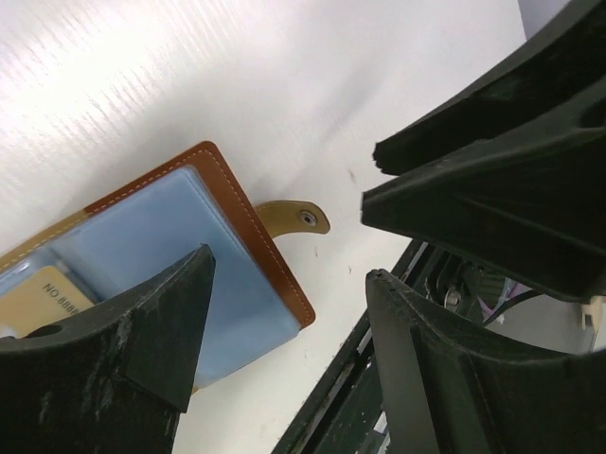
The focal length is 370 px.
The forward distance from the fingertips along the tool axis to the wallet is 25 mm.
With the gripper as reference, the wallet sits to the left.
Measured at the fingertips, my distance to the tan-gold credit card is 91 mm.
